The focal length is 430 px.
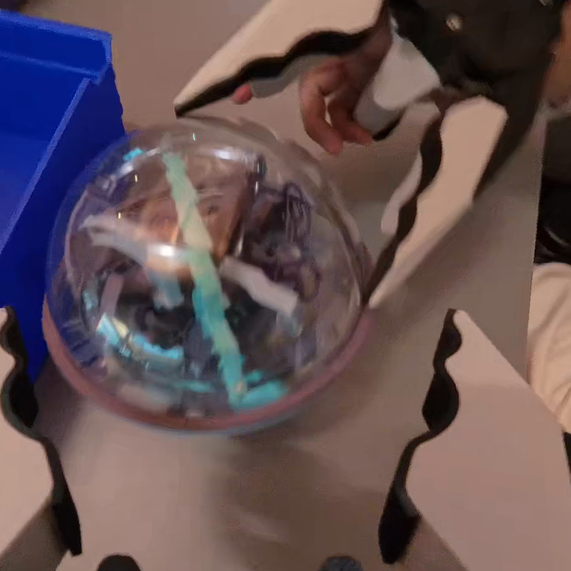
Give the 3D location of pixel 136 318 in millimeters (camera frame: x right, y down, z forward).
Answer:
(-57, 14, 155)

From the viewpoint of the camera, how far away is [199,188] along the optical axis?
6.43 inches

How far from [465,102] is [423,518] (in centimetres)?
19.4

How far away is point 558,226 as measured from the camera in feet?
3.819

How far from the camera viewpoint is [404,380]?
0.290 metres

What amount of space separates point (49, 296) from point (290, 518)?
0.189m

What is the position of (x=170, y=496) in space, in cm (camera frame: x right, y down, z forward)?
(-7.4, 13.5, 24.7)

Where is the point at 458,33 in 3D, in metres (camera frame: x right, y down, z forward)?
(0.070, -0.103, 0.208)

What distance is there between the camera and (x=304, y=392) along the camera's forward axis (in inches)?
6.99

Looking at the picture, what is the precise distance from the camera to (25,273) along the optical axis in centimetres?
22.9

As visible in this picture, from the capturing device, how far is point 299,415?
275 mm

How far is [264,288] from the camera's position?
0.525 feet

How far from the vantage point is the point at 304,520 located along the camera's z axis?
9.72 inches

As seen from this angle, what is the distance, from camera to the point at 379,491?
25.8cm
